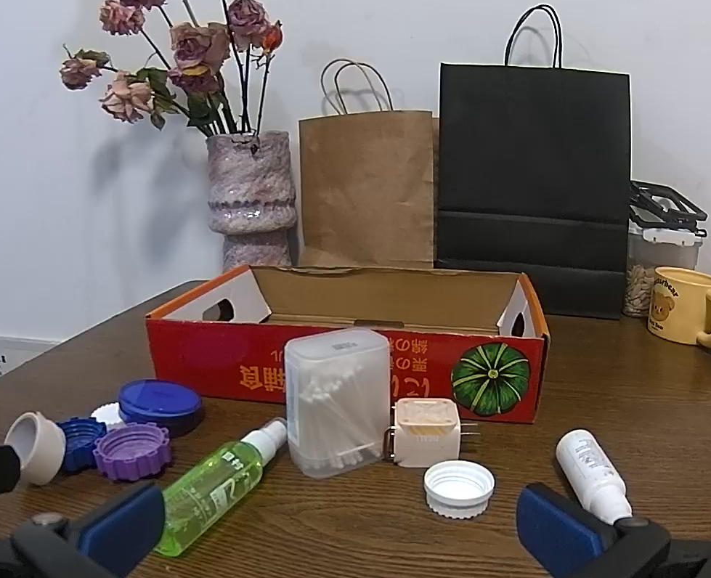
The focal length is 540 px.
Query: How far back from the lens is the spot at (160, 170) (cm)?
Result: 91
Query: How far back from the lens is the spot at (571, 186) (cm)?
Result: 64
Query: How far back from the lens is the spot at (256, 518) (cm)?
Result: 29
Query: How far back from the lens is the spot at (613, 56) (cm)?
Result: 69
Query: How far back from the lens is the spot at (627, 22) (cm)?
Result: 66
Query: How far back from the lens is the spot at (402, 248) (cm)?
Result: 76
